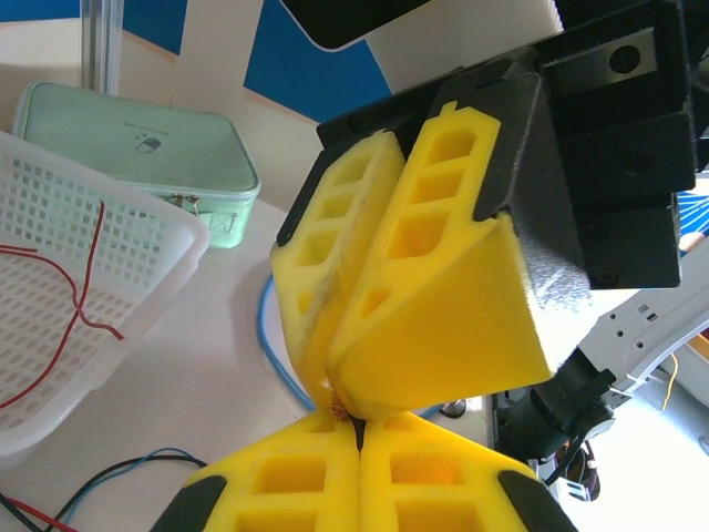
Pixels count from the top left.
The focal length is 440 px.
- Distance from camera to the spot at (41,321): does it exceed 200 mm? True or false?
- True
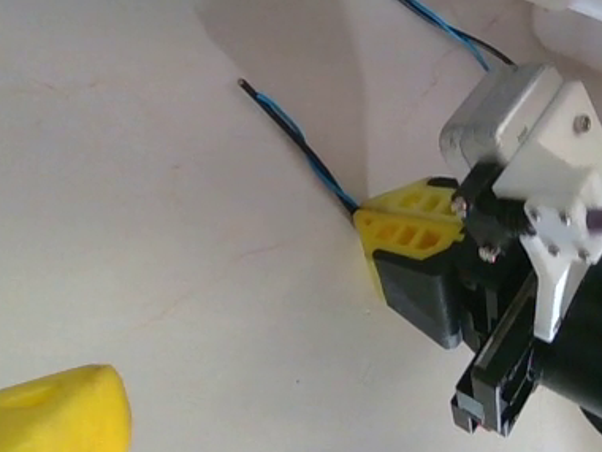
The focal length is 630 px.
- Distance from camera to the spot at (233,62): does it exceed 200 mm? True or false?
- True
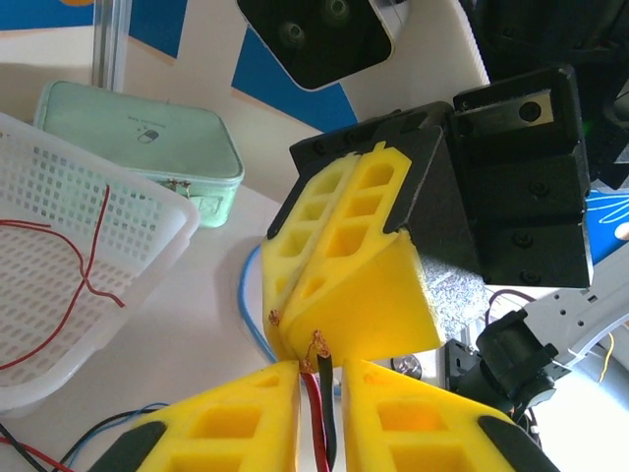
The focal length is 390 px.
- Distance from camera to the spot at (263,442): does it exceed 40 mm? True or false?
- True
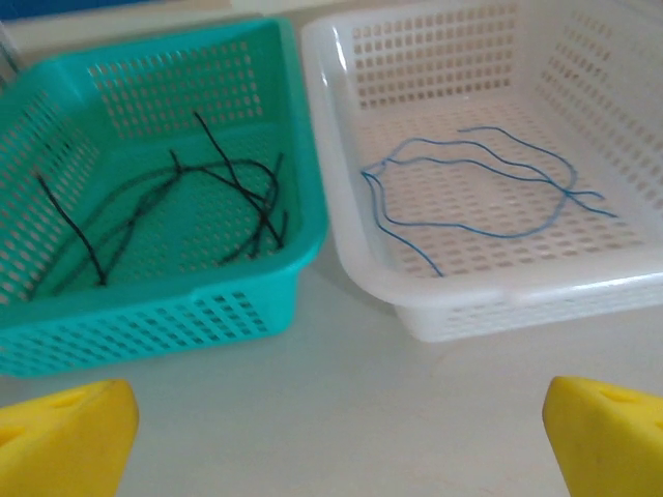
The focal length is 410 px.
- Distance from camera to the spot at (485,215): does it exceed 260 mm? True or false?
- True
